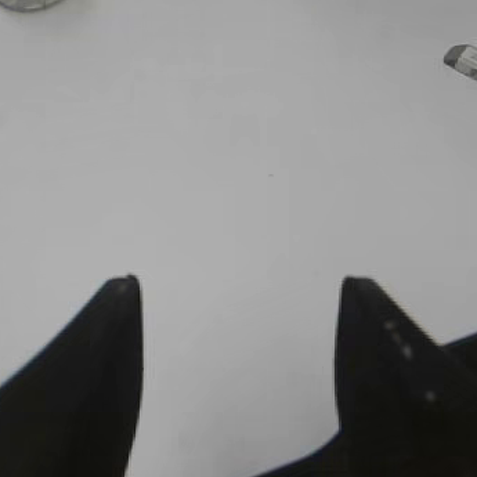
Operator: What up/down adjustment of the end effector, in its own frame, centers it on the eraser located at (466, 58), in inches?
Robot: 1.1 down
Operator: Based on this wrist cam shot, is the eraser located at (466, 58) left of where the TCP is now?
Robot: no
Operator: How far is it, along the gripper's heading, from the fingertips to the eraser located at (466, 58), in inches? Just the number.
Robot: 12.2
